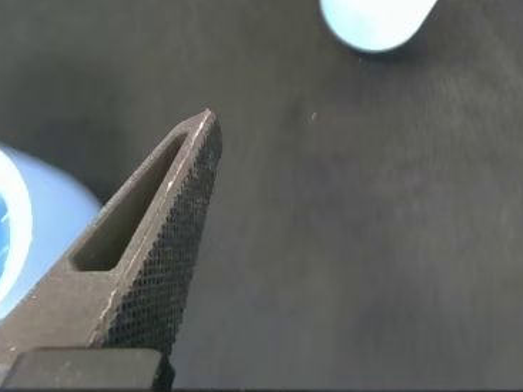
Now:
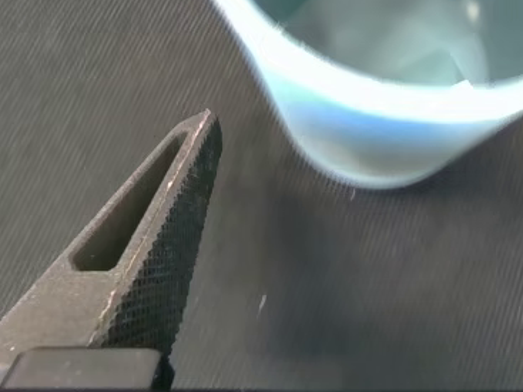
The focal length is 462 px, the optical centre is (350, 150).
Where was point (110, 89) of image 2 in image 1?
[225, 1]
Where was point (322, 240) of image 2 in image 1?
[345, 83]
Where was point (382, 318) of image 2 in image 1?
[377, 122]
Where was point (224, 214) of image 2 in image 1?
[291, 69]
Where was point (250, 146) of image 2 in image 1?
[304, 34]
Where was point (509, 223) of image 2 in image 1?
[443, 75]
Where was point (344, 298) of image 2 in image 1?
[357, 112]
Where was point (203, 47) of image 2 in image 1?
out of view
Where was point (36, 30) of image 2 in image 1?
out of view
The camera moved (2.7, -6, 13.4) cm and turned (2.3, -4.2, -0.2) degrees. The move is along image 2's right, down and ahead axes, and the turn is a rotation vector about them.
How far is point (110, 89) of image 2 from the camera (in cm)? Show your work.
Same point in image 1: (225, 1)
Lens distortion: small
With the camera's turn undone = (225, 1) rotated by (-2.3, 4.2, 0.2) degrees = (262, 23)
Parallax in x = 262 - 110 = 152 px
Pixels from centre = 262 - 350 = -88 px
Depth = (focal length · move right - pixels from centre · move ahead) / parallax = (462 · 2.7 - (-88) · 13.4) / 152 = (1247.4 - (-1179.2)) / 152 = 2426.6 / 152 = 16.0 cm
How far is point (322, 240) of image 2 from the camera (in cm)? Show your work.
Same point in image 1: (345, 83)
Lens distortion: small
With the camera's turn undone = (345, 83) rotated by (-2.3, 4.2, 0.2) degrees = (379, 102)
Parallax in y = 102 - 240 = -138 px
Pixels from centre = 102 - 150 = -48 px
Depth = (focal length · move down - pixels from centre · move ahead) / parallax = (462 · (-6) - (-48) · 13.4) / (-138) = (-2772 - (-643.2)) / (-138) = -2128.8 / (-138) = 15.4 cm
